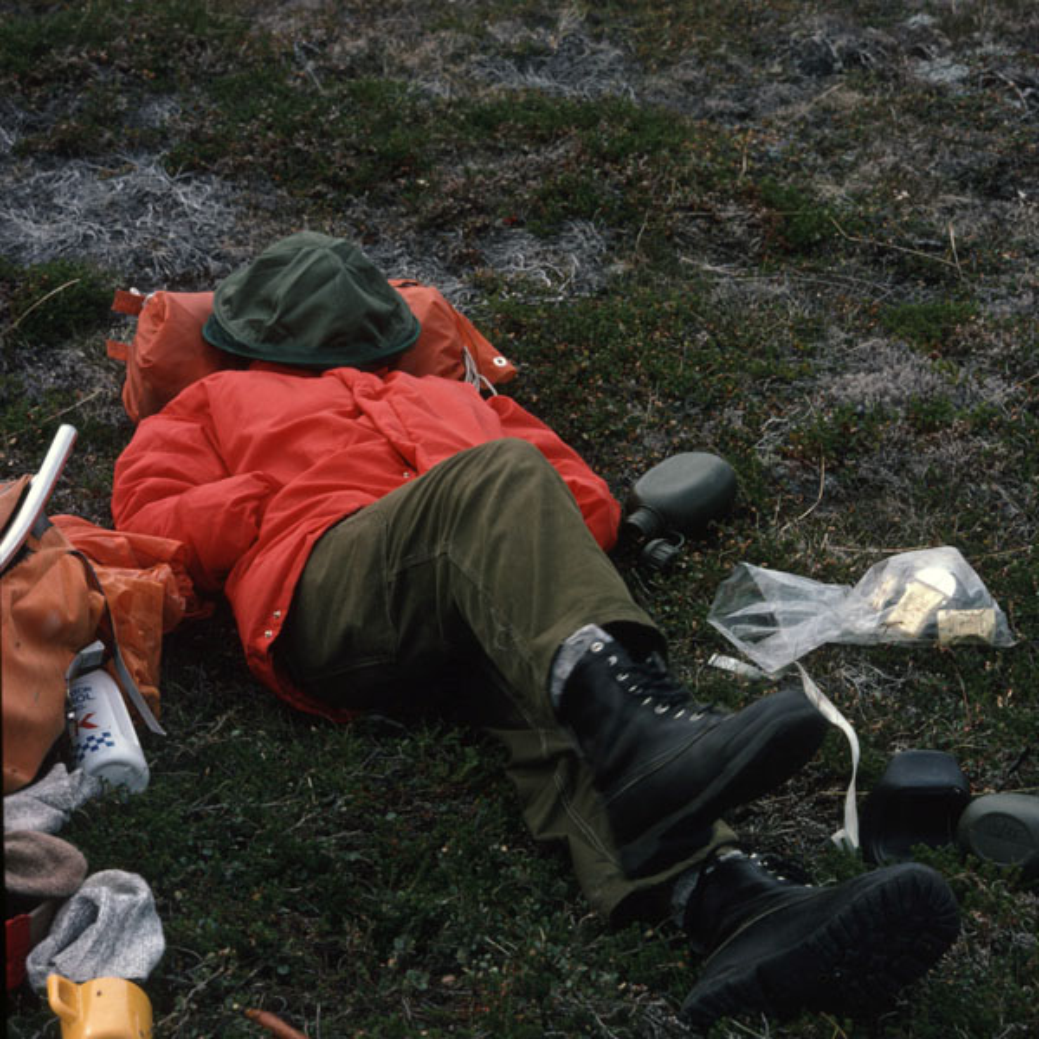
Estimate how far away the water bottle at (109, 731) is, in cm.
333.2
